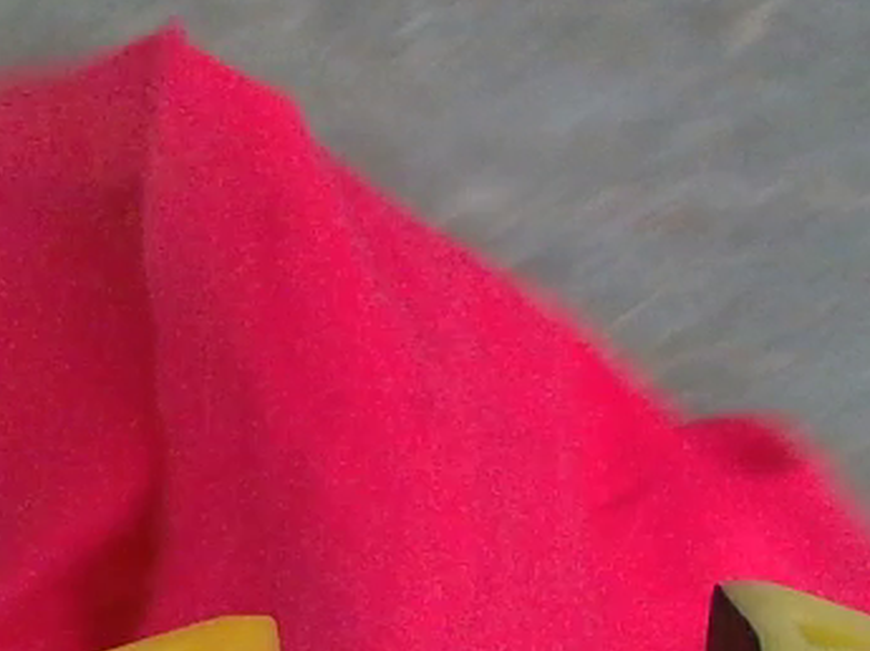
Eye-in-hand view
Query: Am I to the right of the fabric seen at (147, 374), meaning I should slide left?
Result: Yes
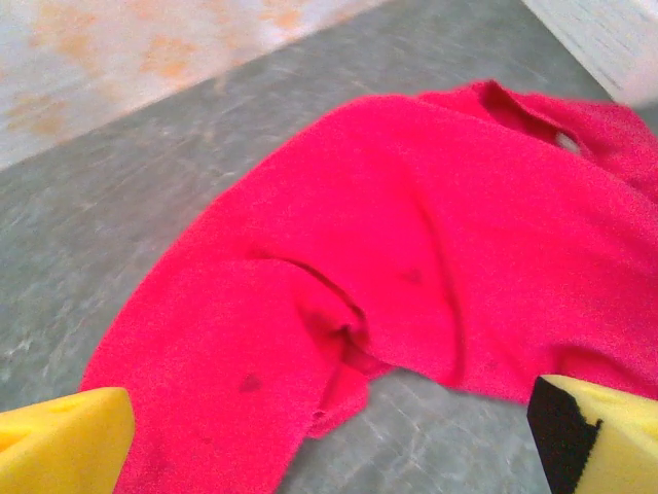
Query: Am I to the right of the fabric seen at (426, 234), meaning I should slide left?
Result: No
